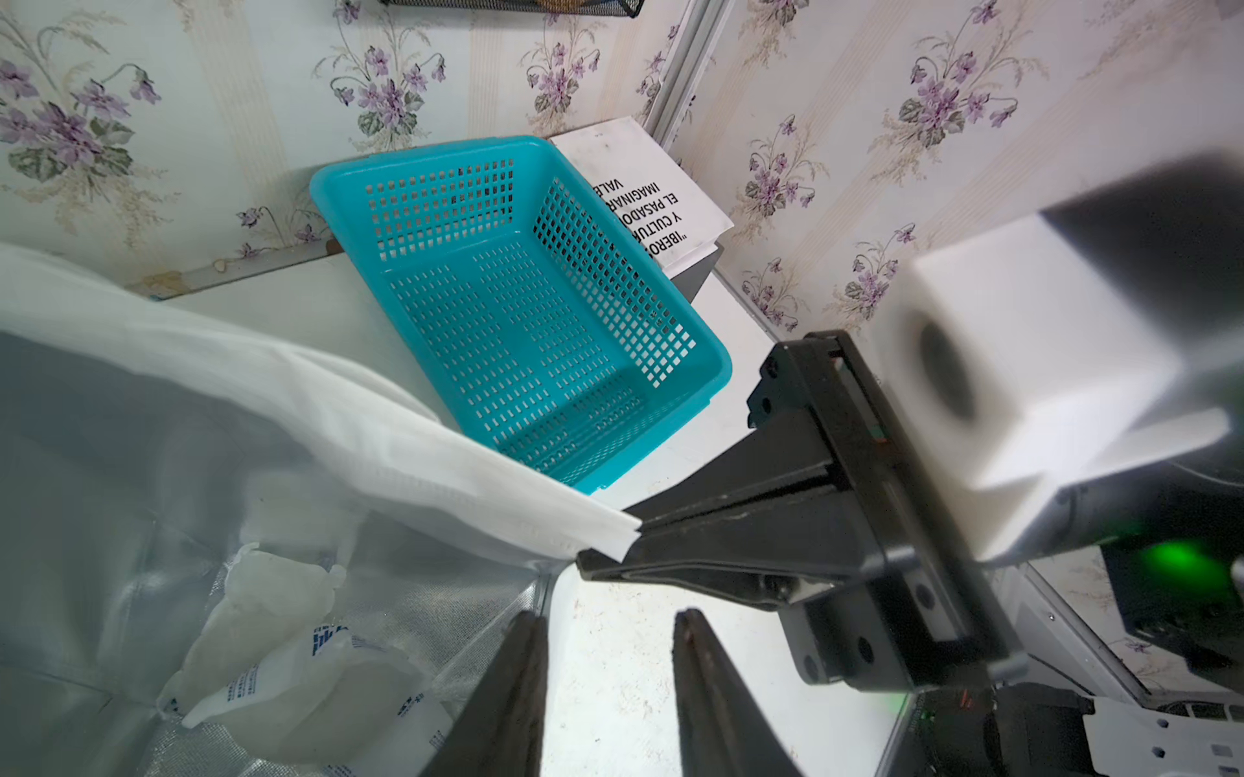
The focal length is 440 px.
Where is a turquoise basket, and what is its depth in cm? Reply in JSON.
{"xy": [567, 354], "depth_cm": 49.9}
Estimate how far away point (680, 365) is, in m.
0.474
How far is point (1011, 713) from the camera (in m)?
0.365
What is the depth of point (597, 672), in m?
0.362
